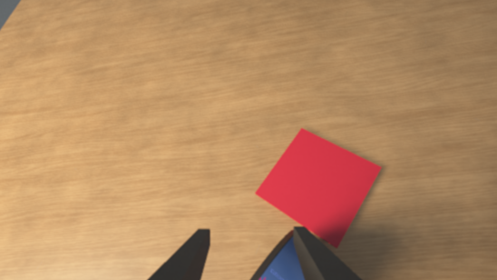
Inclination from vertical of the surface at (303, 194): 90 degrees
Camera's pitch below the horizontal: 58 degrees
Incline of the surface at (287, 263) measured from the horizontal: 22 degrees
